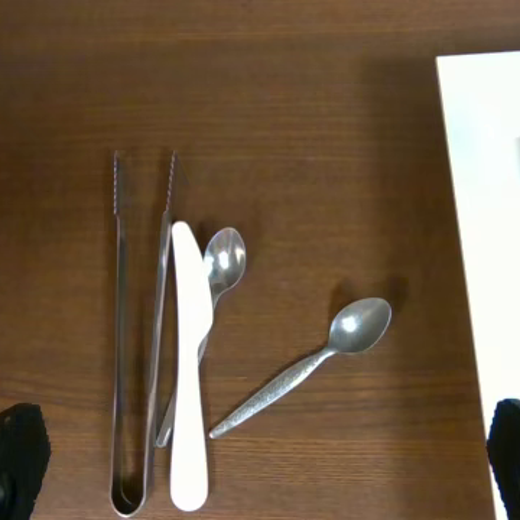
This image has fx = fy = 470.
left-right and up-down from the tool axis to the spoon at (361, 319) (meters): right: 0.054 / down: 0.081
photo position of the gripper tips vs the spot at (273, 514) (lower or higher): higher
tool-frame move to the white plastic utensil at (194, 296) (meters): left: 0.049 / down: 0.080 / forward: 0.189
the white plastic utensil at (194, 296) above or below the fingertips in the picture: above
